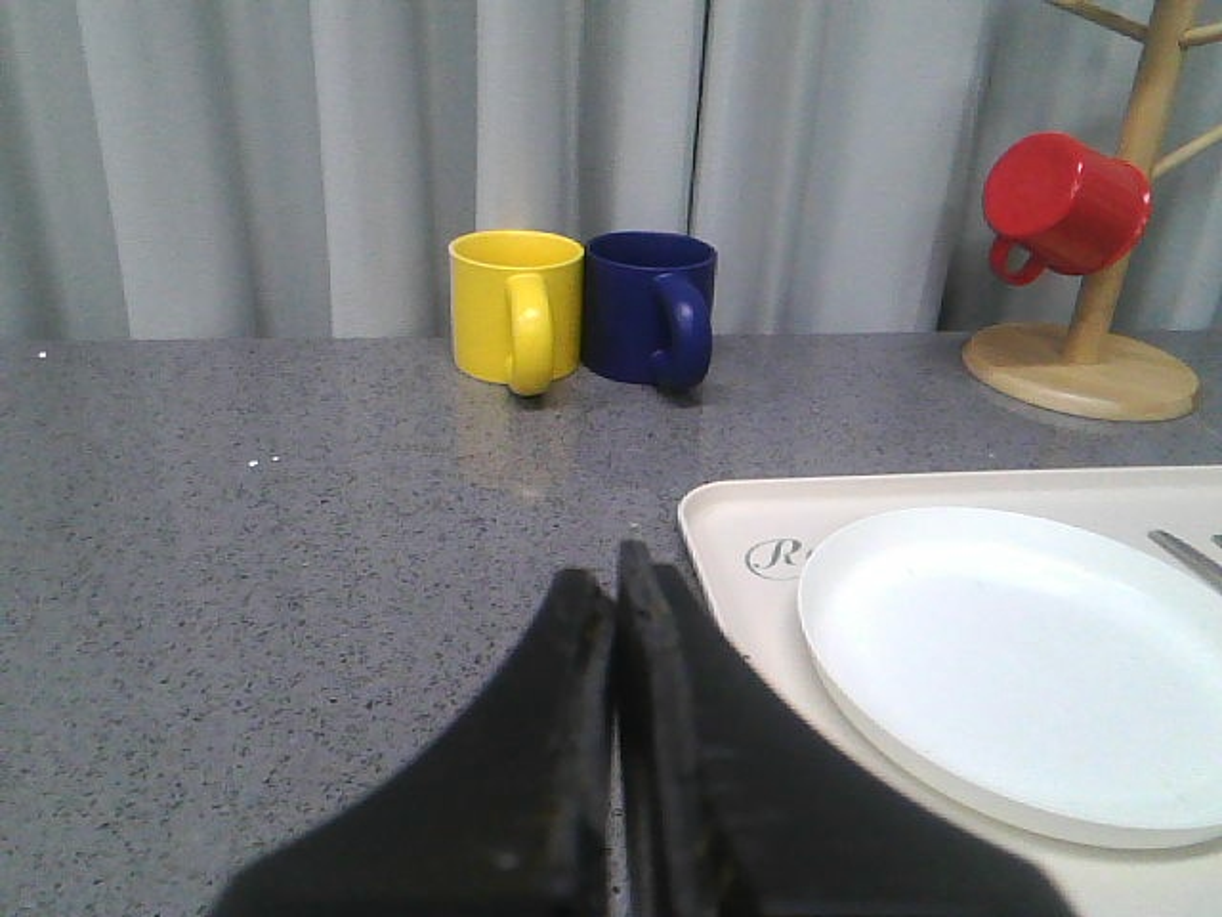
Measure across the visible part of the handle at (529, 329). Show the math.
Real size: about 7.4 cm
Opposite edges: (529, 274), (529, 394)
Apparent size = 394 - 274 = 120 px
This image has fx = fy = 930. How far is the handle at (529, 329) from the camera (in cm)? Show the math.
Depth = focal length * real size / apparent size = 930 * 7.4 / 120 = 57.4 cm
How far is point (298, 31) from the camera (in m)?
0.605
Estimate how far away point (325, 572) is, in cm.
42.4
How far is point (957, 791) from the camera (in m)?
0.317
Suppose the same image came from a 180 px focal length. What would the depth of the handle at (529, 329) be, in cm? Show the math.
Depth = focal length * real size / apparent size = 180 * 7.4 / 120 = 11.1 cm
